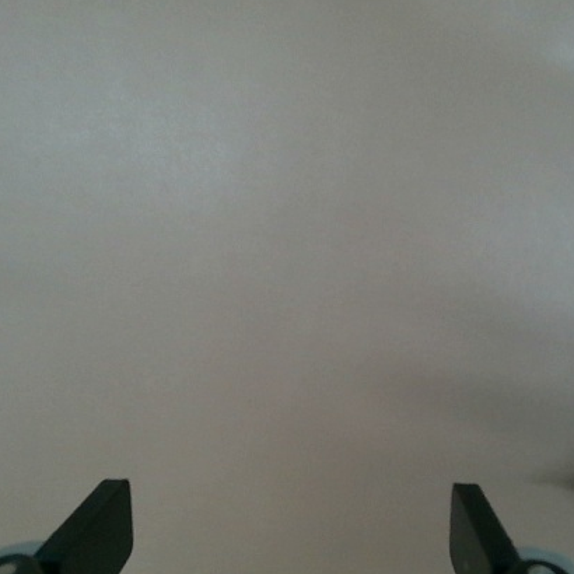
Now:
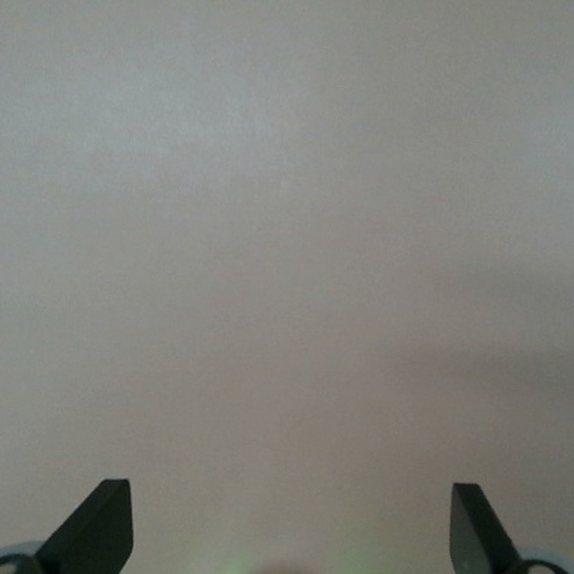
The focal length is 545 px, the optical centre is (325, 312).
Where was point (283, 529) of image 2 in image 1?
out of view
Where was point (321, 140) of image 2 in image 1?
[239, 223]
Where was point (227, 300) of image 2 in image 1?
[127, 365]
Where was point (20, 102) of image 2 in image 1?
out of view
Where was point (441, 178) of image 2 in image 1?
[352, 275]
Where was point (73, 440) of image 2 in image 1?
out of view
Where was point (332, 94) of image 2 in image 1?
[255, 181]
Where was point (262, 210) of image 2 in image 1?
[173, 282]
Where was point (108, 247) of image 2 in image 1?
[9, 297]
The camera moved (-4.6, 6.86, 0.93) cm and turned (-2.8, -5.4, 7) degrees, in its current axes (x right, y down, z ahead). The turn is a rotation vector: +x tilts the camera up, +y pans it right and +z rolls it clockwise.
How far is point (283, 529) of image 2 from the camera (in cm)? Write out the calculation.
Same point in image 1: out of view, so can't triangulate
Estimated depth ≈ 69.8 cm
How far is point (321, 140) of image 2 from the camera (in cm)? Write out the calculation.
Same point in image 1: (239, 223)
Lens distortion: small
With the camera's turn undone = (239, 223) rotated by (2.8, 5.4, -7) degrees = (279, 205)
Shift in y = 205 - 140 = 65 px
Pixels from centre = 205 - 312 = -107 px
Depth = (focal length · move down - pixels from centre · move ahead) / shift = (545 · 6.86 - (-107) · 0.93) / 65 = (3738.7 - (-99.51)) / 65 = 3838.21 / 65 = 59.0 cm
